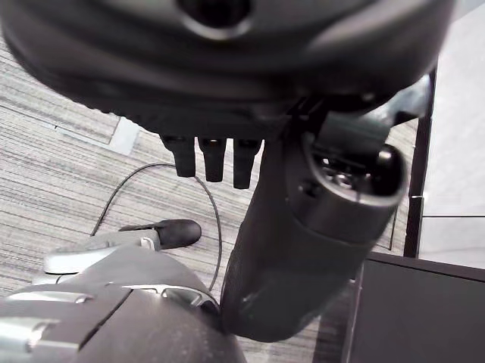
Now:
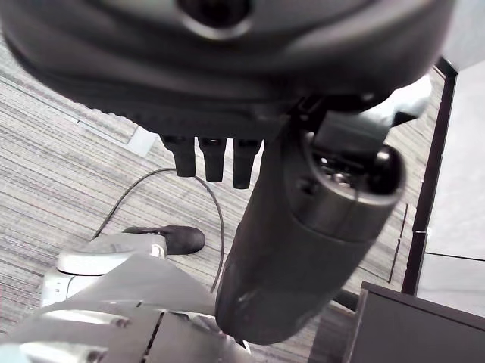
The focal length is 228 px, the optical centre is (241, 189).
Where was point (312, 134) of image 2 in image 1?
on the gripper
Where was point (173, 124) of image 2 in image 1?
on the gripper
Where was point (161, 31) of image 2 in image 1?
on the gripper
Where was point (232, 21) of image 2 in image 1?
on the gripper
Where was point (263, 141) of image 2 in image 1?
on the gripper
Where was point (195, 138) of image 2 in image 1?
on the gripper
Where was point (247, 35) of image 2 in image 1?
on the gripper
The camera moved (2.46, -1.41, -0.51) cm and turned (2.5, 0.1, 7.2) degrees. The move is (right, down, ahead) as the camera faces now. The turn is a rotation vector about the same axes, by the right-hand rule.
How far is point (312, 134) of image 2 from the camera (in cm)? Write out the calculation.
Same point in image 1: it moves with the camera, so can't triangulate
Depth ≈ 7.1 cm
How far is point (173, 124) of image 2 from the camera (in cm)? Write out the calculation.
Same point in image 1: it moves with the camera, so can't triangulate
Depth ≈ 5.6 cm
